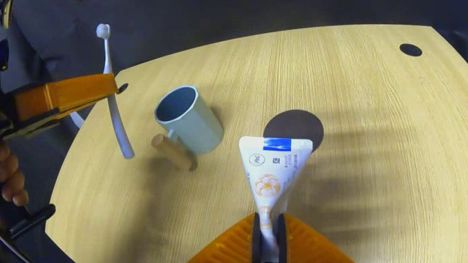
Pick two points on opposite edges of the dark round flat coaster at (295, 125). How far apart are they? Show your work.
Real size ≈ 8.6 cm
Edges: (270, 119), (323, 135)
Size in the image = √((323 − 270)² + (135 − 119)²) = 55 px
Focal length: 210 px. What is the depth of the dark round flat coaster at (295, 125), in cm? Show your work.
Distance from the camera = focal length × real size ÷ size in the image = 210 × 8.6 ÷ 55 = 32.8 cm
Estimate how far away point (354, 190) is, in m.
0.23
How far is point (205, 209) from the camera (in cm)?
26.6
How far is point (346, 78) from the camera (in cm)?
35.4
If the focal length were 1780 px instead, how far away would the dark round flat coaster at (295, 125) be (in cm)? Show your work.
Distance from the camera = focal length × real size ÷ size in the image = 1780 × 8.6 ÷ 55 = 278.3 cm
